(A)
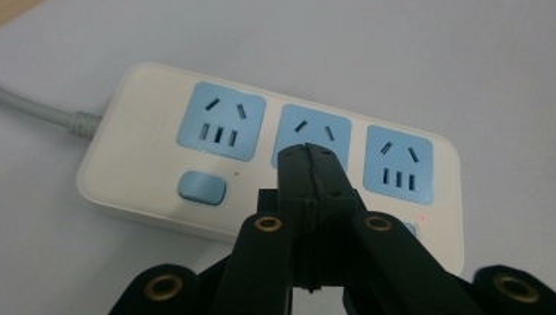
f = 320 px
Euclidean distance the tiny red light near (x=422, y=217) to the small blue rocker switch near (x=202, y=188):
0.097 m.
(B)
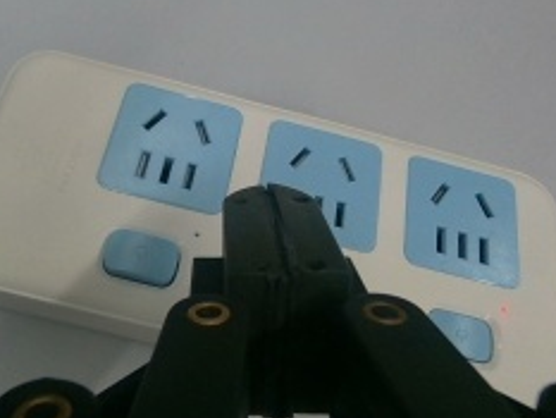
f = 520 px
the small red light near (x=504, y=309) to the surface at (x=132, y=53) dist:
0.145 m.
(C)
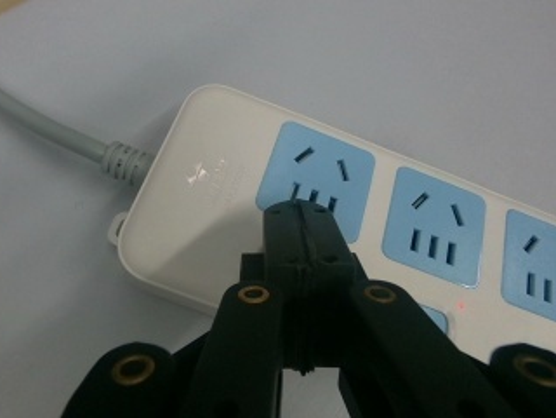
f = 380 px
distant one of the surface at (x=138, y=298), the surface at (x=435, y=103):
The surface at (x=435, y=103).
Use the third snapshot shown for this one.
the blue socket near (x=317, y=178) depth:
0.122 m.
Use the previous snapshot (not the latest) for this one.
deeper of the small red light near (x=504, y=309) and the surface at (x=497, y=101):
The surface at (x=497, y=101).
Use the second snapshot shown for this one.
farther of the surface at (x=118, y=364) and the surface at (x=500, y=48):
The surface at (x=500, y=48).
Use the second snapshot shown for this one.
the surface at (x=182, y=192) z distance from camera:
0.135 m.
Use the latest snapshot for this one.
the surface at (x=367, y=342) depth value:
0.065 m.
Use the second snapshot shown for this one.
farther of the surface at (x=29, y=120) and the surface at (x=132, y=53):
The surface at (x=132, y=53).
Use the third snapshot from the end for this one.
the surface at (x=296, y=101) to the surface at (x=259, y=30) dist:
0.078 m.
